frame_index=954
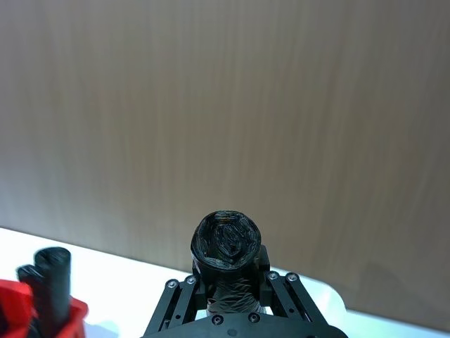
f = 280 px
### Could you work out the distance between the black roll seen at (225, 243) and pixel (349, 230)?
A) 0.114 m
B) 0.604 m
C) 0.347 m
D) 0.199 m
C

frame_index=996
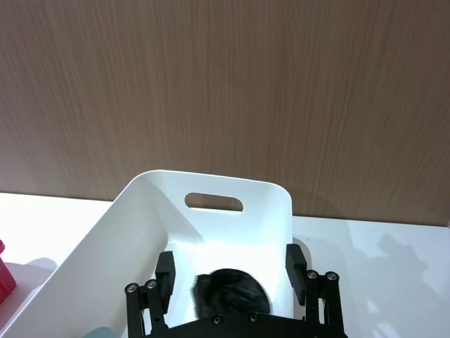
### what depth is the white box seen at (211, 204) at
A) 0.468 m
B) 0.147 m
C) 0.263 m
A

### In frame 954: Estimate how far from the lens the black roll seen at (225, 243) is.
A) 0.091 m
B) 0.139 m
B

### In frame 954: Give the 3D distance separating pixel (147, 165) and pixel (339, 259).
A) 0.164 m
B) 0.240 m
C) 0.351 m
C

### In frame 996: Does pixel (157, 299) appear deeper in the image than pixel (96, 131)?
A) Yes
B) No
B

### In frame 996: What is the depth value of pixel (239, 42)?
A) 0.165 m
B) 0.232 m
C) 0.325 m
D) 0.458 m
C

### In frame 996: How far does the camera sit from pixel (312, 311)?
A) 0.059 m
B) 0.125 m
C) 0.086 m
B

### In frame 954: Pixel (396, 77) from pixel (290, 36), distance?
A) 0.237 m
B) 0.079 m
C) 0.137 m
C

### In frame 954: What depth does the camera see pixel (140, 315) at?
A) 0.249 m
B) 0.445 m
B

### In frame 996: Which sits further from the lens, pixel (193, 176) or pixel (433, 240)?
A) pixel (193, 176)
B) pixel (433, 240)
B

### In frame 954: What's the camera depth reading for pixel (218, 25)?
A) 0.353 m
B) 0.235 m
A

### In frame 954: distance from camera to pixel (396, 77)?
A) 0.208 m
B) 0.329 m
B

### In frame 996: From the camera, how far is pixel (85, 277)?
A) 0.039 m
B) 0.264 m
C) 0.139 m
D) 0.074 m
B

